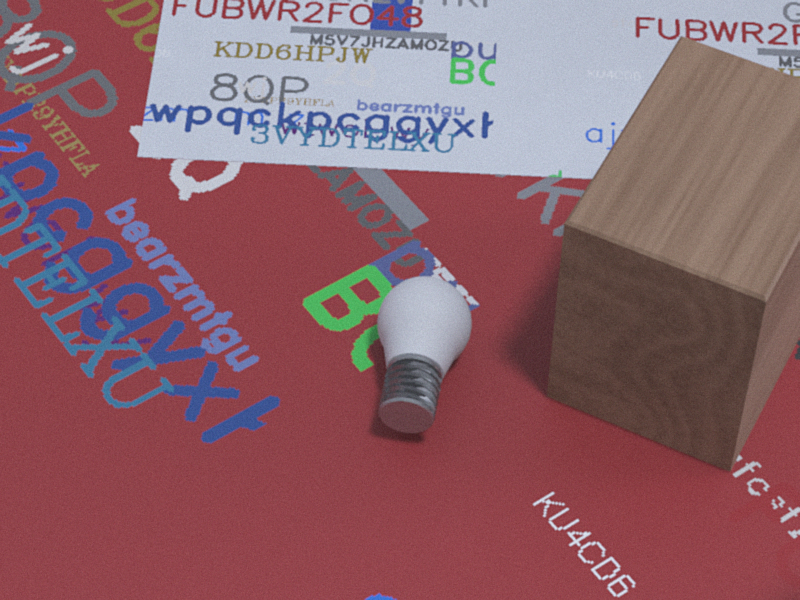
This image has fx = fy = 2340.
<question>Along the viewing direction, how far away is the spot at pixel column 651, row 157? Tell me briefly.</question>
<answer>53.7cm or so.</answer>
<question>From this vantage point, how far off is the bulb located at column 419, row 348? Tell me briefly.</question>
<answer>Somewhere near 56.1cm.</answer>
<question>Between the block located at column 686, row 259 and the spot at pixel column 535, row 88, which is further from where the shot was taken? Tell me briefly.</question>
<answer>The spot at pixel column 535, row 88 sits farther back.</answer>
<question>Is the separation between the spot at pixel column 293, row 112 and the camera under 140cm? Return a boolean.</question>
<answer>true</answer>
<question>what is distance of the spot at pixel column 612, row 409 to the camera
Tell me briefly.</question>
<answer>Estimated at 56.6cm.</answer>
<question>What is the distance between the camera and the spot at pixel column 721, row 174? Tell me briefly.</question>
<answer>53.3cm from the camera.</answer>
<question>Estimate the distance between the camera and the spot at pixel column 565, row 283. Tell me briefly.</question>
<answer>It's roughly 54.0cm from the lens.</answer>
